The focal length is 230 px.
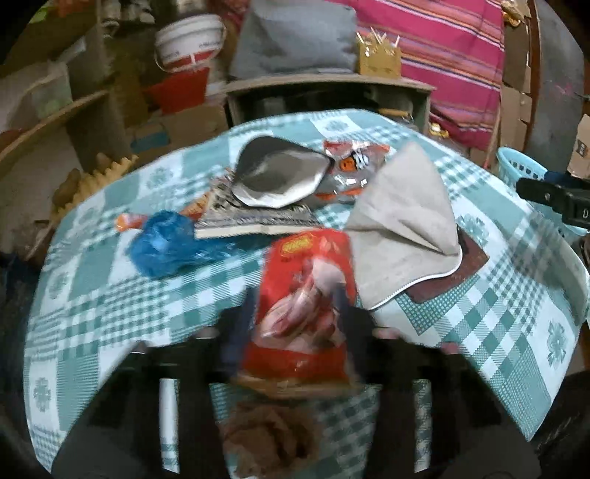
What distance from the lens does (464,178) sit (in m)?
0.241

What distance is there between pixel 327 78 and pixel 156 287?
73.3 centimetres

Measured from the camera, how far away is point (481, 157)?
119.2 centimetres

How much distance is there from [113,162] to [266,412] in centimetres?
83.3

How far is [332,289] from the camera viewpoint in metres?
0.111

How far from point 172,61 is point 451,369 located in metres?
1.055

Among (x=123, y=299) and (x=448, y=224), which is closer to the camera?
(x=448, y=224)

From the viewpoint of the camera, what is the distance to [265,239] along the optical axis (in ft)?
0.640

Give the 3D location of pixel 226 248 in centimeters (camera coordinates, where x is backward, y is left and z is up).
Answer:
(-17.9, 5.5, -1.1)

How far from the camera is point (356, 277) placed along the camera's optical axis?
0.460 feet

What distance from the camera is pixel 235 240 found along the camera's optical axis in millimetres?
180

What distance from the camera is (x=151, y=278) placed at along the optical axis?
0.174 meters

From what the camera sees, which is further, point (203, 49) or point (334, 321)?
point (203, 49)

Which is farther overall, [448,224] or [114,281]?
[114,281]

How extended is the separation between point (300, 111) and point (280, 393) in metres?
0.970

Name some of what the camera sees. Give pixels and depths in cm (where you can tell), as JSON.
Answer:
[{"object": "low wooden shelf", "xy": [332, 81]}, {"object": "beige cloth", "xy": [406, 221], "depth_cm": 13.0}, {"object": "dark brown square", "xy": [468, 262], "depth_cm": 13.8}, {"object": "blue plastic bag", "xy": [162, 247], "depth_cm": 13.8}, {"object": "counter", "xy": [92, 313]}, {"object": "brown crumpled wad", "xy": [269, 439]}]

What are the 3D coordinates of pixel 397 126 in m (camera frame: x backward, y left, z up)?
(-0.373, -0.198, 0.209)

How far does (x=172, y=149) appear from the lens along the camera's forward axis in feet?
2.001
